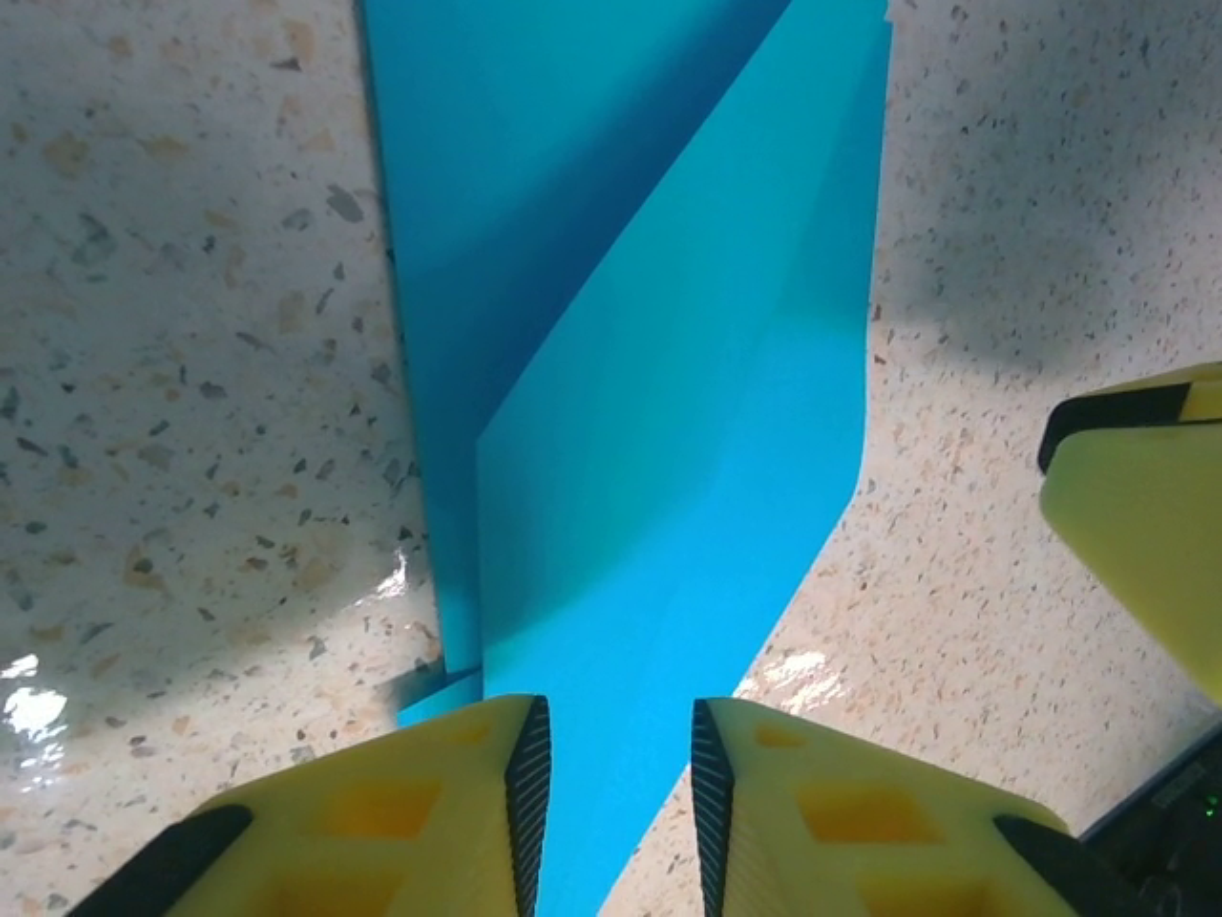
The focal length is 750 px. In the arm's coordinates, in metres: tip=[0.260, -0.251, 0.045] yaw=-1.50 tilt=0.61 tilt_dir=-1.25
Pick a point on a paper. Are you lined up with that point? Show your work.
Paper: at (650, 440)
Where the gripper would land if lowered straight down: (502, 612)
Error right in the picture ≈ 0.029 m
Error up in the picture ≈ 0.024 m
Picture right, in the arm's axes = (cos(yaw), sin(yaw)) = (cos(-1.50), sin(-1.50)) = (0.071, -0.997)
Picture up, in the arm's axes = (-sin(yaw), cos(yaw)) = (0.997, 0.071)
Move = error right × picture right + error up × picture up = 0.029 × (0.071, -0.997) + 0.024 × (0.997, 0.071) = (0.026, -0.027) m
Target = tip + move = (0.260, -0.251) + (0.026, -0.027) = (0.286, -0.278) m
Length of the move = √(0.026² + (-0.027)²) = 0.037 m
Lined up (within 0.02 m)? 0.037 ≥ 0.02, so no
